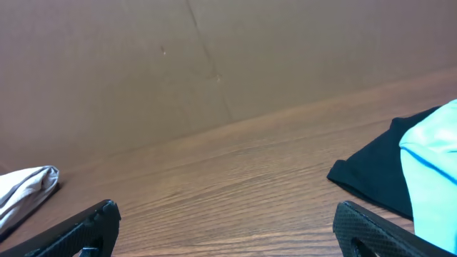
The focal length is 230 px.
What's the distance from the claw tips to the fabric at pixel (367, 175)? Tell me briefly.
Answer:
The distance from the fingertips to the fabric at pixel (367, 175) is 296 millimetres.
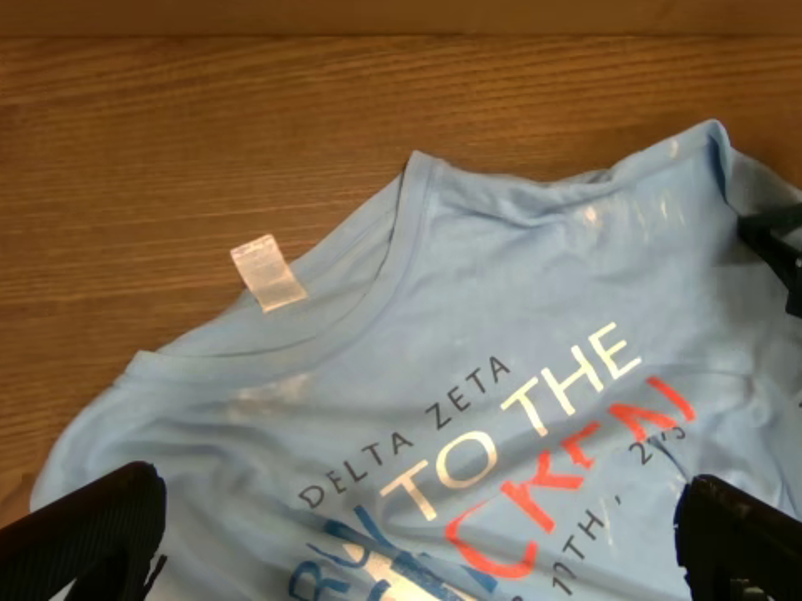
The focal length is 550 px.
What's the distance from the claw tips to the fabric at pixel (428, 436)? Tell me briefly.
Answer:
The distance from the fingertips to the fabric at pixel (428, 436) is 228 millimetres.
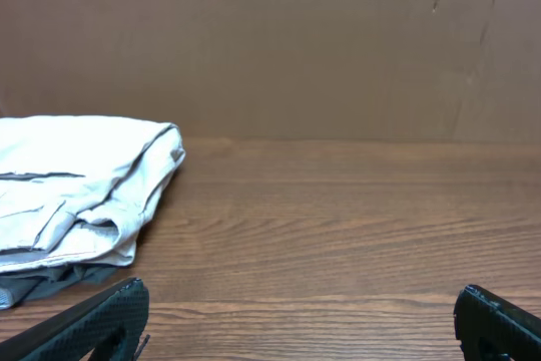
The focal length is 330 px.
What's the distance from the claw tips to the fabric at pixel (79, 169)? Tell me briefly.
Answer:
The distance from the fingertips to the fabric at pixel (79, 169) is 358 millimetres.
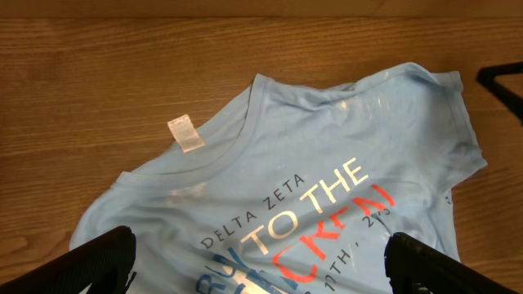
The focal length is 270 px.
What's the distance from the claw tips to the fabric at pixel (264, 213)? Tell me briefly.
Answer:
The distance from the fingertips to the fabric at pixel (264, 213) is 228 millimetres.
